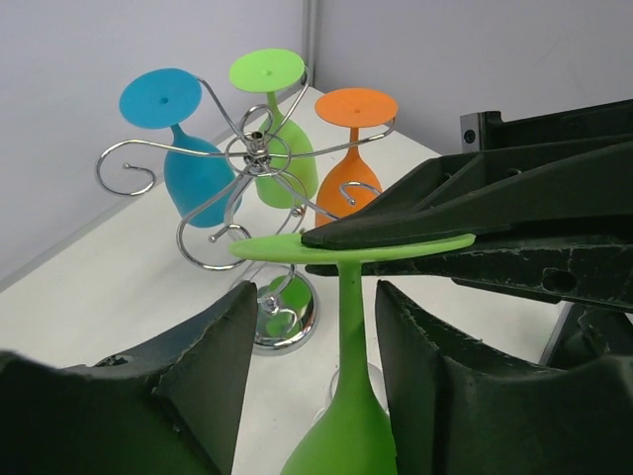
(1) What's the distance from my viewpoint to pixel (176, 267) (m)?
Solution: 0.634 metres
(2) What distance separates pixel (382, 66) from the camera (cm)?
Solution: 82.9 centimetres
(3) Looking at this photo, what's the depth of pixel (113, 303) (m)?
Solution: 0.592 metres
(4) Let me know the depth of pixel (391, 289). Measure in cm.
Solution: 13.0 centimetres
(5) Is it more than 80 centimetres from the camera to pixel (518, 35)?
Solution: No
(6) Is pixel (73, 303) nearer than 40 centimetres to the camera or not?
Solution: No
